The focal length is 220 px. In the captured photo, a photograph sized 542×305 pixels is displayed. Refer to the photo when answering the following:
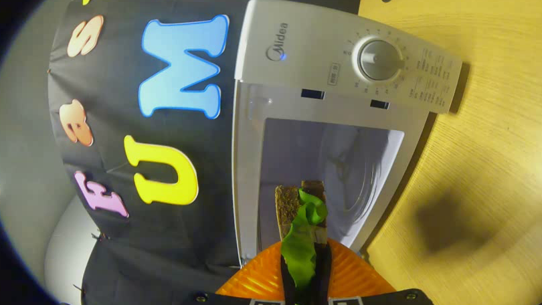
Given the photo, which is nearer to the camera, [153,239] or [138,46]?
[138,46]

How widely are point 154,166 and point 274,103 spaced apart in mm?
744

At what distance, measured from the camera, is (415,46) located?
0.142 m

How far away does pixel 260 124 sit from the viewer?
19.6cm

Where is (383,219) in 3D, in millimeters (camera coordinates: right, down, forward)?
(215, 152, 367)

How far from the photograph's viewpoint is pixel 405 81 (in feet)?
0.534

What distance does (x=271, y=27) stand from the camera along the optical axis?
0.137 metres

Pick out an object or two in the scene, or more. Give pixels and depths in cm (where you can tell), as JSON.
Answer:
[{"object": "orange plate", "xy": [350, 280], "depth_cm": 7.7}, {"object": "open Midea microwave", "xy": [340, 66], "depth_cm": 15.5}, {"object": "sandwich", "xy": [300, 220]}, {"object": "wooden bench", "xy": [508, 140]}]

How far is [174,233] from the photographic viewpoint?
36.03 inches

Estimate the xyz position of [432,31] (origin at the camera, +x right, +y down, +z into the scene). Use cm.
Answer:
(23.9, -22.2, 21.9)

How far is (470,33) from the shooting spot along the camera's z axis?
0.148 metres

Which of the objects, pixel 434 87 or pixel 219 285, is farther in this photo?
pixel 219 285

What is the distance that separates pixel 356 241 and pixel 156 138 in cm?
71.0

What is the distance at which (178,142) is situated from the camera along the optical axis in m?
0.713

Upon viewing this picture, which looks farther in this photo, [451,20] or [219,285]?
[219,285]

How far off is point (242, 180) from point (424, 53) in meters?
0.233

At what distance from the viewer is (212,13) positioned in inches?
19.85

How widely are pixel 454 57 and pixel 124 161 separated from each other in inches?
39.62
